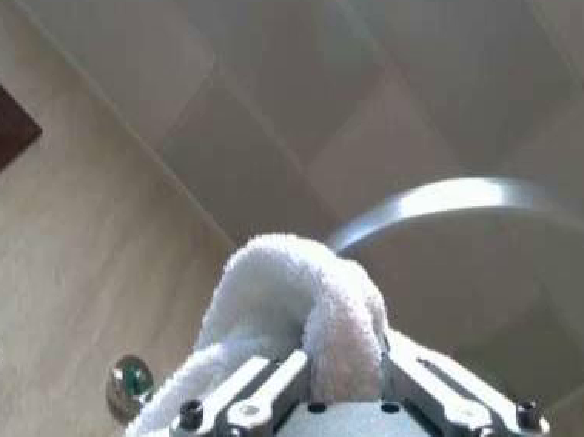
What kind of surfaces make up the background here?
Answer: The background is a grey surface with a tile-like pattern beside a plain beige one.
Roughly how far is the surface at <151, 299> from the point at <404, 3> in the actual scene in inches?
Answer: 28.8
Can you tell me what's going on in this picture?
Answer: A two-fingered gripper is holding a piece of fluffy white cloth near a curved, shiny metal bar, with grey tile-like panels and a beige surface behind.
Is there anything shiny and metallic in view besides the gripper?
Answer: Yes, there is a curved, shiny metal bar, as well as a small rounded shiny object at the lower left.
